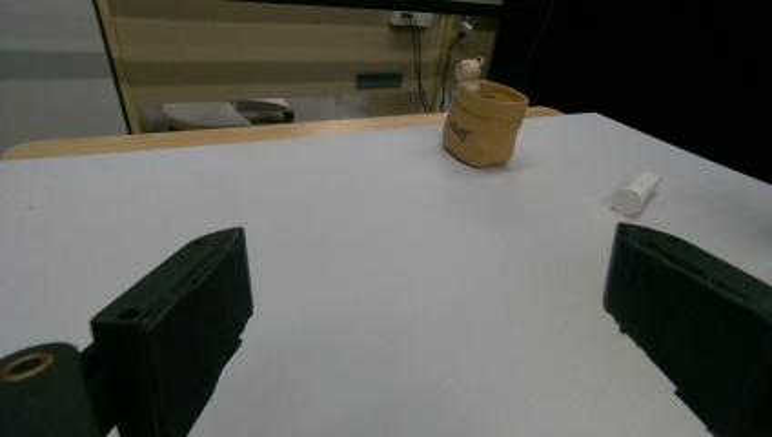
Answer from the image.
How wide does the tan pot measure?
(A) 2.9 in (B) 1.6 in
A
